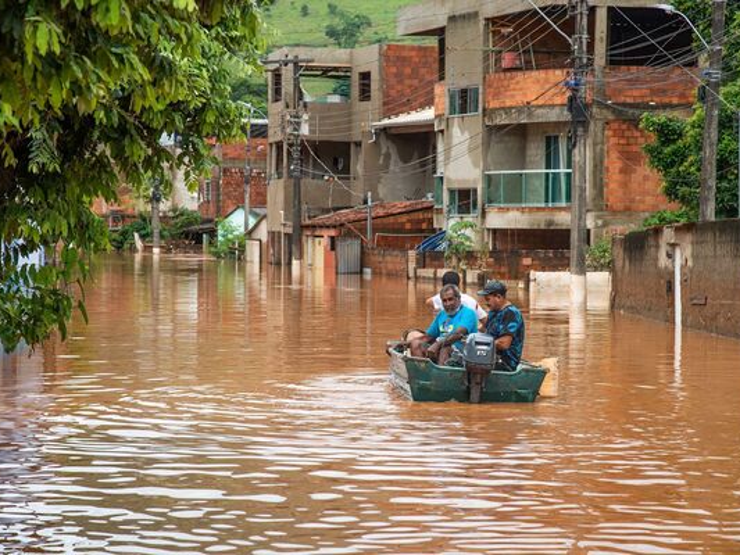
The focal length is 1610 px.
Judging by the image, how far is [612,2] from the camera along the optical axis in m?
52.4

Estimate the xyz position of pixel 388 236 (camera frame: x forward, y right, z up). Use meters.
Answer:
(68.19, 0.76, 1.73)

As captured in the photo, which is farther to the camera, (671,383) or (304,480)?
(671,383)

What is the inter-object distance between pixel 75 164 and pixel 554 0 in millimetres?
40675

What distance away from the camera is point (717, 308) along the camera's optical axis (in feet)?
102

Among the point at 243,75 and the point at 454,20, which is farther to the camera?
the point at 454,20

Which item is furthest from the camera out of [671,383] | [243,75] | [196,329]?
[196,329]

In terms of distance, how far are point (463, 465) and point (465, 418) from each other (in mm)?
3230

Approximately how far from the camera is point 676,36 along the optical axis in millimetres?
54112

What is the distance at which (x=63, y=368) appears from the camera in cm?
2466

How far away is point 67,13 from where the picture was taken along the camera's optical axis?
943cm

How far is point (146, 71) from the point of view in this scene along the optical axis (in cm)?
985

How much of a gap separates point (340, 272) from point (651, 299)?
105 feet

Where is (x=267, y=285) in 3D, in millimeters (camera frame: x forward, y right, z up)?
(56692, -3617, -269)

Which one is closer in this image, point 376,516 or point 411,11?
point 376,516

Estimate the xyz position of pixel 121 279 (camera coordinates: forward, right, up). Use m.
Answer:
(59.17, -9.13, -0.08)

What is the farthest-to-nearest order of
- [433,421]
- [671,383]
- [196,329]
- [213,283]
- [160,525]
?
[213,283] > [196,329] > [671,383] > [433,421] > [160,525]

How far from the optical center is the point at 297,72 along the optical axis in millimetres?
72629

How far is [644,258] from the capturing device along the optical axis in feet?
121

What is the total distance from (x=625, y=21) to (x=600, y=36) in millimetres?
2345

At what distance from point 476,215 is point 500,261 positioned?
3753 mm

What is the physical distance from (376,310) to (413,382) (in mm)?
21399

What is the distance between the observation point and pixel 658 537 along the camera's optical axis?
1206cm
